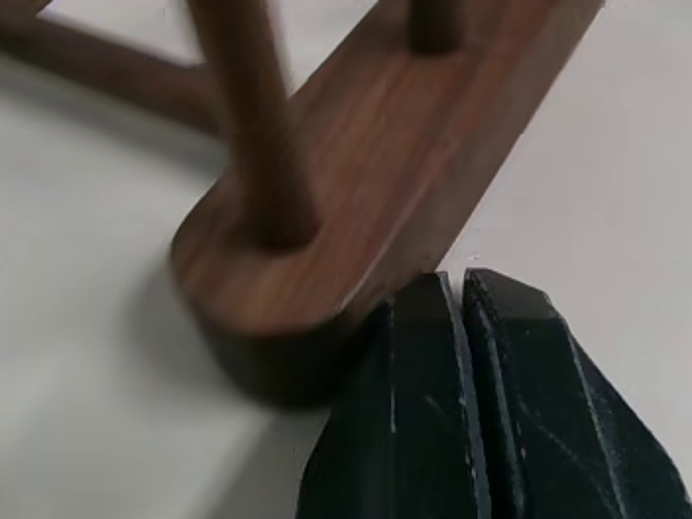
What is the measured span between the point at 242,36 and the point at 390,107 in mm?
37

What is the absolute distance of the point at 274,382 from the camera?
3.70 inches

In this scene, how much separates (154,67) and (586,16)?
7.5cm

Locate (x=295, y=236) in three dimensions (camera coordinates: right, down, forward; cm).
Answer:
(-0.6, -0.3, 9.1)

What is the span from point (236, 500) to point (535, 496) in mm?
44

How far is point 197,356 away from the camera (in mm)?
105

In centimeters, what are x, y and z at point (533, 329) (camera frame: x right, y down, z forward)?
(1.9, 0.7, 7.9)

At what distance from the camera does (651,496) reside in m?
0.063

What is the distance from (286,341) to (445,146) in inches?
1.29

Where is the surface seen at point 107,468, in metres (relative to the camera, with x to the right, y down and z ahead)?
(-0.029, 0.026, 0.097)

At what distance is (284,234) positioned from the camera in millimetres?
90

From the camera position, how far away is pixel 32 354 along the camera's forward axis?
107 millimetres

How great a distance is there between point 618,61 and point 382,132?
57 mm

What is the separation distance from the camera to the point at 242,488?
0.094 m

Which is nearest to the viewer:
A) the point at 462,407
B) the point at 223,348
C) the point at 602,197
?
the point at 462,407

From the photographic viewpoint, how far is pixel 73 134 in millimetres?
133

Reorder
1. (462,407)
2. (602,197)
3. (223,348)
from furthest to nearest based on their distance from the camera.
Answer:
(602,197), (223,348), (462,407)

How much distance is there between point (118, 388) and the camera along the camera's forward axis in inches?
4.06

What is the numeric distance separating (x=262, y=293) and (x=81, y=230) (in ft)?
0.144

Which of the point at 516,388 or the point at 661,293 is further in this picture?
the point at 661,293

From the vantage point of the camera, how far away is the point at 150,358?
0.345 ft
